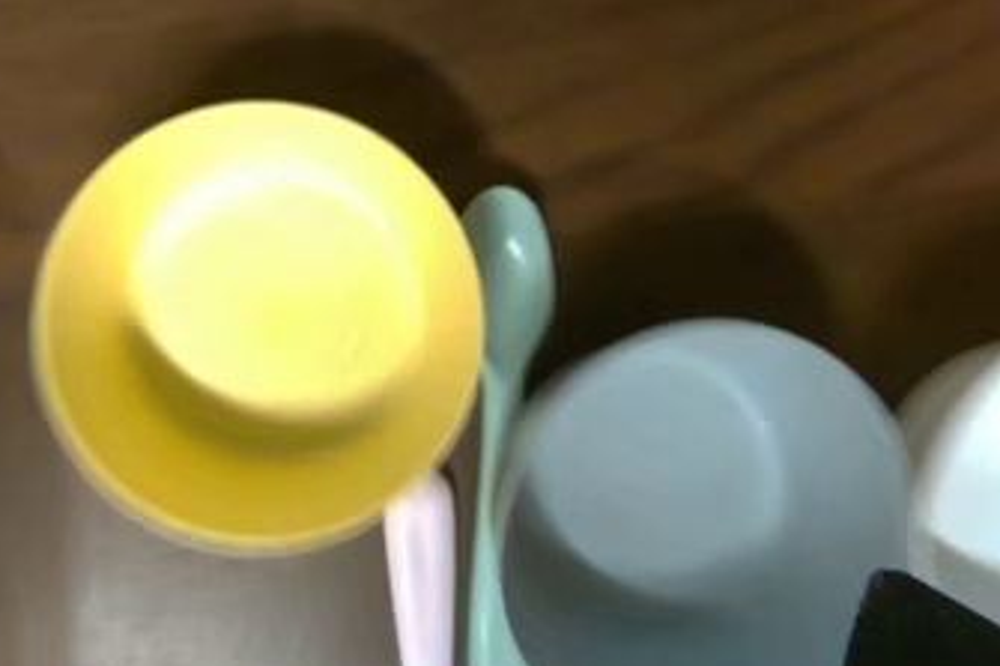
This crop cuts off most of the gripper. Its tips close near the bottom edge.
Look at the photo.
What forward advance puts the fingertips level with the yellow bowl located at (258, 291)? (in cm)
19.9
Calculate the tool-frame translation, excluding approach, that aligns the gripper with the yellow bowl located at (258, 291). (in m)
left 0.037, down 0.054
